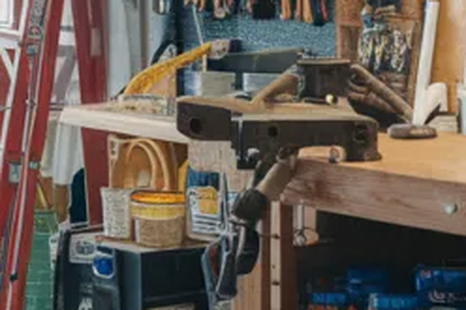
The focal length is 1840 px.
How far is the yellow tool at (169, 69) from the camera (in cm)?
517.6
